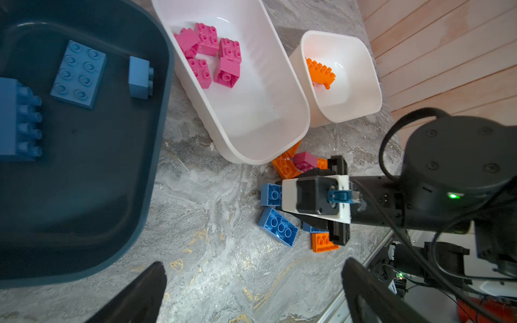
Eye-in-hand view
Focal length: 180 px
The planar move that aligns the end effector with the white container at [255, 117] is 9 mm right and 18 mm up.
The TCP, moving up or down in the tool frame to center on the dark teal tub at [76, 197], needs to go 24 mm down.
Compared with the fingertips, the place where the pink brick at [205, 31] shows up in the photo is higher.
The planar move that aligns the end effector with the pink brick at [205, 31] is 66 mm left and 134 mm up.
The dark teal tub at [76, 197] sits 207 mm from the gripper's fingertips.
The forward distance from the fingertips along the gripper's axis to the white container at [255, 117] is 258 mm.
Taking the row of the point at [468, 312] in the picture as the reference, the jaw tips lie above it.
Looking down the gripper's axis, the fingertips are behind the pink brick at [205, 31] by 262 mm.
